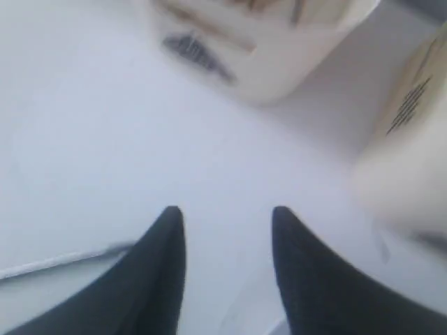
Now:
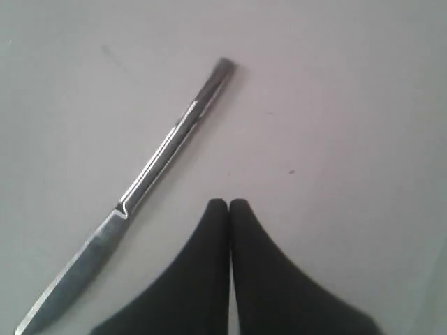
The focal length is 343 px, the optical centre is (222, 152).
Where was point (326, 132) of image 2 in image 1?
hidden
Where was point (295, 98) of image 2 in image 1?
hidden
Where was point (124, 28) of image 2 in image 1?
[36, 164]
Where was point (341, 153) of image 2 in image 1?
hidden
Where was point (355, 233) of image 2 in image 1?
out of view
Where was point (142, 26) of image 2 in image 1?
[50, 166]
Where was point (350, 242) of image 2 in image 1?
out of view
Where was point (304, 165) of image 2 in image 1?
hidden
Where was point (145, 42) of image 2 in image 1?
[48, 179]
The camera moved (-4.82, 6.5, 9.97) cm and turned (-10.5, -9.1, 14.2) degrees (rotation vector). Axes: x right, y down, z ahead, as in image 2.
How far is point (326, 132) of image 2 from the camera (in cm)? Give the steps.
Same point in image 1: hidden, so can't triangulate
Depth by eye ≈ 20.1 cm
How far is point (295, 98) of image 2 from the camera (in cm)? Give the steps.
Same point in image 1: hidden, so can't triangulate
Depth by eye ≈ 20.5 cm
